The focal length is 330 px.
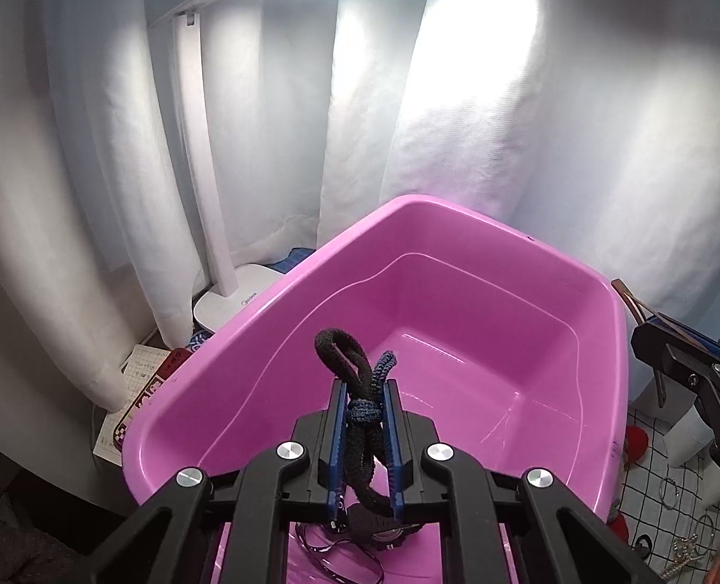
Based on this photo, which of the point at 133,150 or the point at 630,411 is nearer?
the point at 133,150

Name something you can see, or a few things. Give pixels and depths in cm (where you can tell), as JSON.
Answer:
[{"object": "pink tub", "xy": [482, 292], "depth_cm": 34.3}, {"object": "grid-patterned cloth", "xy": [652, 462]}, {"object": "black hair tie", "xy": [349, 372]}, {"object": "thin purple band", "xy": [343, 568]}]

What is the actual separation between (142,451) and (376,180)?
0.389 m

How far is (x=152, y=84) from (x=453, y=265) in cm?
37.3

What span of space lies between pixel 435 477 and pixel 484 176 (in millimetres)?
280

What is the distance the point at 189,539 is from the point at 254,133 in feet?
1.280

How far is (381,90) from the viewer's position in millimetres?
325

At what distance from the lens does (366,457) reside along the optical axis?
0.111 meters

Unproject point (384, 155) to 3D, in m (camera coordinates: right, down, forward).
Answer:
(0.031, -0.174, 0.388)

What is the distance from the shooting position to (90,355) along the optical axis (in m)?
0.265

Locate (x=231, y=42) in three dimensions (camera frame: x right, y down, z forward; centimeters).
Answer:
(-13.4, -26.2, 24.6)

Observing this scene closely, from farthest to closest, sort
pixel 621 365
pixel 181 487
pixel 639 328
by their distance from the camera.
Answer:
pixel 621 365, pixel 639 328, pixel 181 487

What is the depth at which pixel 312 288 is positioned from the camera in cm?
24.5

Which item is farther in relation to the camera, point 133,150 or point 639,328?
point 133,150

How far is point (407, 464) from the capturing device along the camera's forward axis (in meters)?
0.074

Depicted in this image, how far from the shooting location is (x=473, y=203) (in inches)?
12.17

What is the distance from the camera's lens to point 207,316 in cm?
42.2

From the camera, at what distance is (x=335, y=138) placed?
34.4 centimetres
